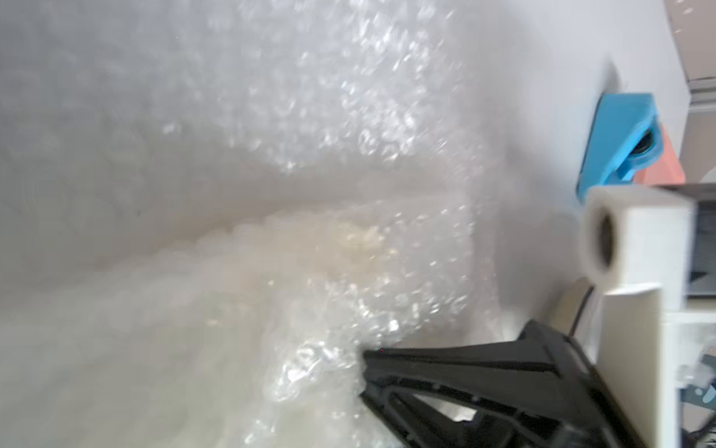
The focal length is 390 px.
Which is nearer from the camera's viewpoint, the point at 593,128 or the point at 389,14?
the point at 389,14

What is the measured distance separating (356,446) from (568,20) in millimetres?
316

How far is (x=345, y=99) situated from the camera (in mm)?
159

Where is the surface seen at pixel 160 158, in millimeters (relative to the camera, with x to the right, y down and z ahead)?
(-56, -17, 118)

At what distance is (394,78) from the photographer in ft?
0.580

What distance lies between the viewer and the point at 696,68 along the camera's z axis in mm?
639

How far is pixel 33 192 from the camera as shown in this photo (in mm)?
101

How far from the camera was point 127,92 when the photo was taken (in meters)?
0.112

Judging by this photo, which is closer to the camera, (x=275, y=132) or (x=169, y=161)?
(x=169, y=161)

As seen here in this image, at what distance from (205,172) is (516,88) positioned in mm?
210

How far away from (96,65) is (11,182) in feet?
0.110

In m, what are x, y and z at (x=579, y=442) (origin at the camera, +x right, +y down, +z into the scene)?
(0.076, 0.070, 0.121)

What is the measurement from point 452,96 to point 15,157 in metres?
0.177

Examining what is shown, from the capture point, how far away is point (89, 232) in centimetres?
10.8

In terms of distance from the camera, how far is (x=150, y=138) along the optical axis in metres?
0.116

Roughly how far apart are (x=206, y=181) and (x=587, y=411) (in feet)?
0.489

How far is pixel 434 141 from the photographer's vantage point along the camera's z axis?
0.655 ft

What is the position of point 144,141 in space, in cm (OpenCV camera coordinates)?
(-5.9, -2.1, 11.5)

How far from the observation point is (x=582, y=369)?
0.506 ft

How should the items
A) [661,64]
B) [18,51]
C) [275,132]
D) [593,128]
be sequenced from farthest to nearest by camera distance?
[661,64], [593,128], [275,132], [18,51]

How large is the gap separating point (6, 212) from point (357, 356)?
0.122m

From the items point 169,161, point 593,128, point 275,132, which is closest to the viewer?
point 169,161

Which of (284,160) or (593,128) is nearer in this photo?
(284,160)
